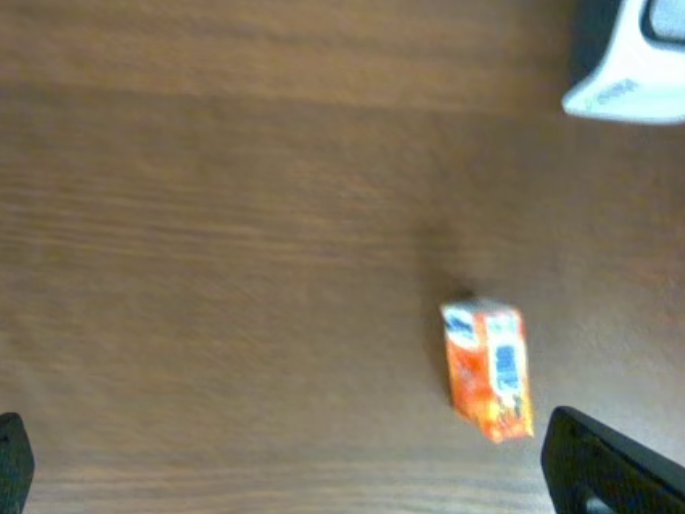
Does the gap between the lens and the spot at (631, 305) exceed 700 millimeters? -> nope
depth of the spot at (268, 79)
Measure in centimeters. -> Approximately 33.1 centimeters.
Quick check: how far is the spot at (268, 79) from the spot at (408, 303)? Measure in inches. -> Somewhere around 6.7 inches.
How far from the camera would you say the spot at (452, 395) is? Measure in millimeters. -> I'd estimate 356 millimeters.
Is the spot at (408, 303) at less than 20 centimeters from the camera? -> nope
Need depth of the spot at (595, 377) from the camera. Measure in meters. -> Looks like 0.371 meters.
